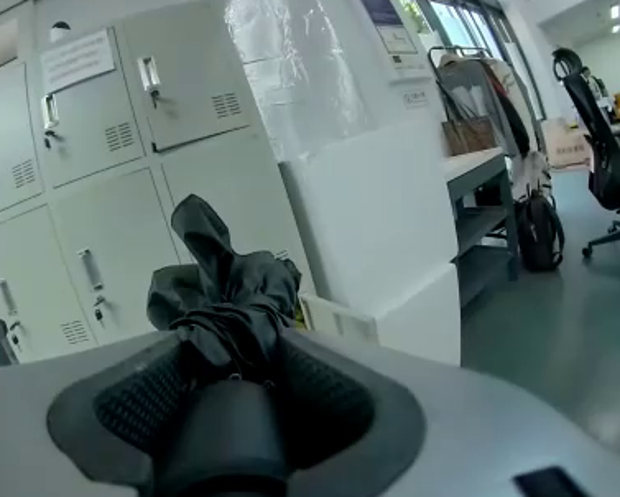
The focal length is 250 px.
Please compute the straight-line distance between the spot at column 262, row 334 and the spot at column 351, row 145. Use cm. Answer: 66.6 centimetres.
I want to know how far the spot at column 262, row 334 is from the camera. Use cm. Answer: 11.8 centimetres.
What depth would a depth sensor at the camera report for the spot at column 351, row 145 in cm? Answer: 68.0 centimetres.
What depth does the camera see the spot at column 252, row 20 at in cm? Answer: 62.7 centimetres.
Camera-to-spot at column 370, row 231 range in cm? Answer: 74.2 centimetres.
What depth does the camera see the spot at column 341, row 94 at in cm? Answer: 83.7 centimetres.
Along the viewing direction, how far away is the spot at column 138, row 374 in cm? Answer: 7.1 centimetres.
Find the depth of the spot at column 430, row 97. Use cm. Answer: 153.5 centimetres.
